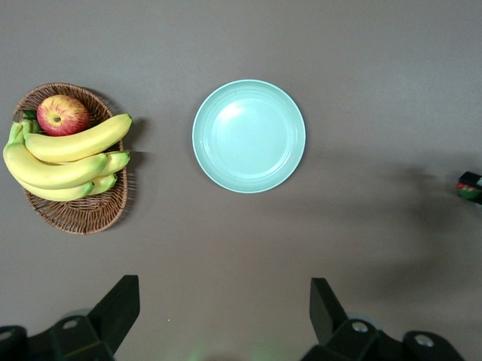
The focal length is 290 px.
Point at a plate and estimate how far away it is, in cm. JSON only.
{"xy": [248, 128], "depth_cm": 52.8}
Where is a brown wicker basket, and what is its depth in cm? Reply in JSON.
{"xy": [91, 214], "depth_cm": 57.1}
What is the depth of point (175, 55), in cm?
50.7
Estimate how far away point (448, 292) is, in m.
0.591
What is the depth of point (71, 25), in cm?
50.3
